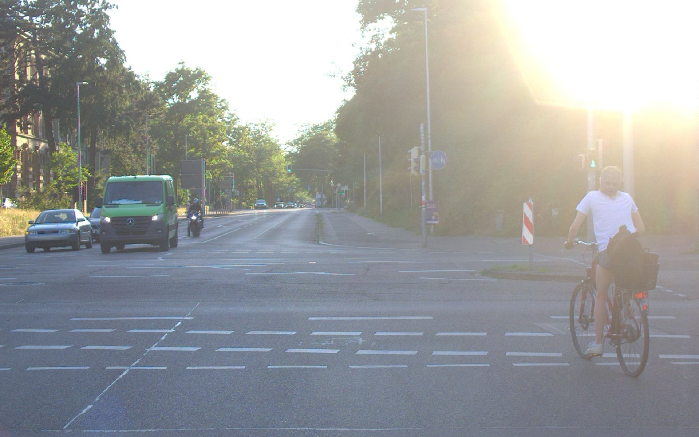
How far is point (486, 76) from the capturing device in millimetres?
50808

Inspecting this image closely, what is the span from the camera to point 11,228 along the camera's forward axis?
5685cm

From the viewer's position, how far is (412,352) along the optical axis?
484 inches

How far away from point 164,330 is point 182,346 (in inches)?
59.1

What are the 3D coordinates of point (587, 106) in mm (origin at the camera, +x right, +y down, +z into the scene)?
(8273, -3674, 42923)

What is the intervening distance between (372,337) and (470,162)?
3390cm

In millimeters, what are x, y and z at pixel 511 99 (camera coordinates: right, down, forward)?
(6741, -4653, 51210)

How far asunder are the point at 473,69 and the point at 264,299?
33.3 meters

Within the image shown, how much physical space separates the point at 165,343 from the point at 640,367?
506 cm

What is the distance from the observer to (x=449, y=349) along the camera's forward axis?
1248cm

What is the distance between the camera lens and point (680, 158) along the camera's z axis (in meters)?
41.5

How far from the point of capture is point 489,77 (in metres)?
51.0

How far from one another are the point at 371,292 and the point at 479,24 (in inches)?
1048

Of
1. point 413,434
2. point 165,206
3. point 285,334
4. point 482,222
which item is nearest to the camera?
point 413,434

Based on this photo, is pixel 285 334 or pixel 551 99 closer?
pixel 285 334

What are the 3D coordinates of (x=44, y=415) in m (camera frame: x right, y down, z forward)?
(-2.11, 1.39, 8.69)

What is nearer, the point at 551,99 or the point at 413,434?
the point at 413,434

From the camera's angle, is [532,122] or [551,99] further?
[551,99]

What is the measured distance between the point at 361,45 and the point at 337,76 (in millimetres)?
3900

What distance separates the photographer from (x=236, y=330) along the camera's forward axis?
1444cm

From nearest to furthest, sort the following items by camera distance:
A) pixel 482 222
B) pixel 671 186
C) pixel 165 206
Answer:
pixel 165 206, pixel 671 186, pixel 482 222

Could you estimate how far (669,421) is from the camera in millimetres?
8606

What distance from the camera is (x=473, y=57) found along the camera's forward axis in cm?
5162
